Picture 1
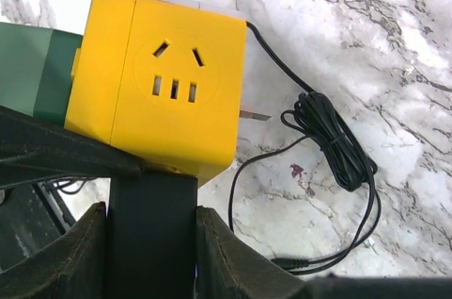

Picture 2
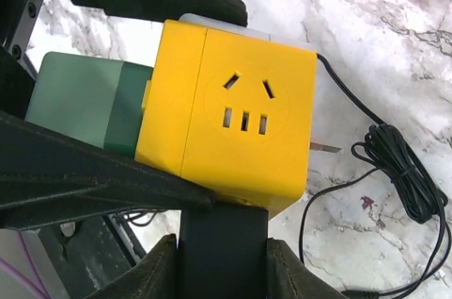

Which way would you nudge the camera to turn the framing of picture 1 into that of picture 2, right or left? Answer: Left.
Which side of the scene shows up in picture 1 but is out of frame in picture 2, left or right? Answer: Right.
